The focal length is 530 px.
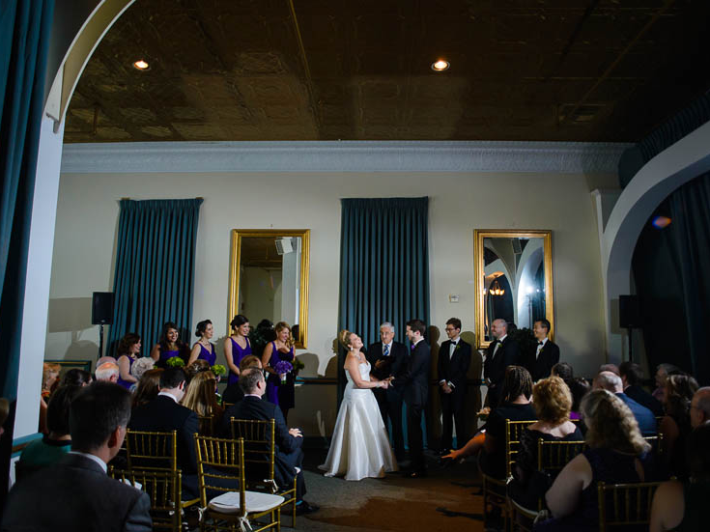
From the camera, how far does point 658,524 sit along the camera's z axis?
1970 mm

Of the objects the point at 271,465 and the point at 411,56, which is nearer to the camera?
the point at 271,465

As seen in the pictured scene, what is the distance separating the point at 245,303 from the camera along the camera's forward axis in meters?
7.78

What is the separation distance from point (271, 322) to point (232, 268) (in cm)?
101

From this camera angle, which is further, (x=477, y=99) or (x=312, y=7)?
(x=477, y=99)

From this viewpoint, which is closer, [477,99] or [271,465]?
[271,465]

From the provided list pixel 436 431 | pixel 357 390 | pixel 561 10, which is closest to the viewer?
pixel 561 10

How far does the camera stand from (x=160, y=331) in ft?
25.5

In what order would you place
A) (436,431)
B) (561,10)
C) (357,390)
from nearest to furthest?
1. (561,10)
2. (357,390)
3. (436,431)

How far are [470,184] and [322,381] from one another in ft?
11.8

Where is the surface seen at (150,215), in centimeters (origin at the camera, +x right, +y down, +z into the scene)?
(-305, -75, 805)

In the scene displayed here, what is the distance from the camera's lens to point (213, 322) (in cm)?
784

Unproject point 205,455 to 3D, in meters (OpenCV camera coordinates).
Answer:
(-0.95, 1.21, 3.44)

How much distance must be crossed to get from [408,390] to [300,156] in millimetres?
3810

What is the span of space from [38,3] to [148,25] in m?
2.71

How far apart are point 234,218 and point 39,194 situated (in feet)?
17.6

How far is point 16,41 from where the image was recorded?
2342 mm

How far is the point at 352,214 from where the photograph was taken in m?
7.84

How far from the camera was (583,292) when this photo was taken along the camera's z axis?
7610 mm

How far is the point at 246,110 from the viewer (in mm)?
6734

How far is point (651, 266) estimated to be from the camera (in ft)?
24.3

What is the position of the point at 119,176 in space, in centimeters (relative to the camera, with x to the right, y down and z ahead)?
(-360, -137, 826)

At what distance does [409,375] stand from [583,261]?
334 cm
